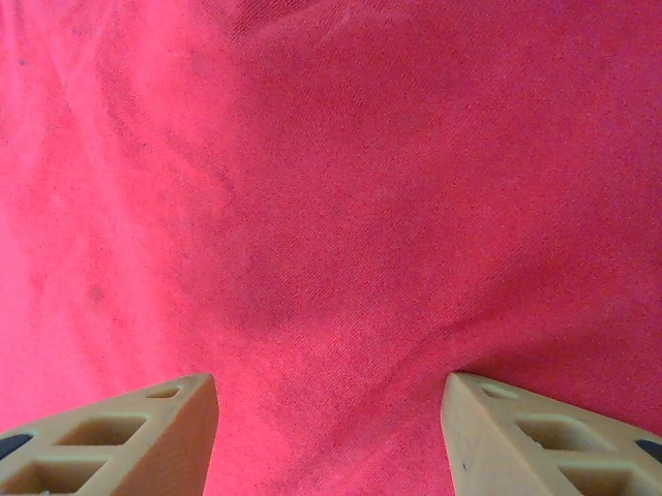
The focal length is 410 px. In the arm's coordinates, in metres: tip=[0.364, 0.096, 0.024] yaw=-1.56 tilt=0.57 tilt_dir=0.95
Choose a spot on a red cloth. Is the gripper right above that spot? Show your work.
Red cloth: at (329, 206)
Spot straight below the gripper: (341, 383)
Offset right in the image ≈ -0.005 m
Offset up in the image ≈ 0.042 m
Image right, in the arm's axes = (cos(yaw), sin(yaw)) = (cos(-1.56), sin(-1.56)) = (0.011, -1.000)
Image up, in the arm's axes = (-sin(yaw), cos(yaw)) = (1.000, 0.011)
Move = offset right × image right + offset up × image up = -0.005 × (0.011, -1.000) + 0.042 × (1.000, 0.011) = (0.042, 0.005) m
New position = tip + move = (0.364, 0.096) + (0.042, 0.005) = (0.406, 0.101) m
Distance to move = √(0.042² + 0.005²) = 0.042 m
Lined up (within 0.02 m)? 0.042 ≥ 0.02, so no
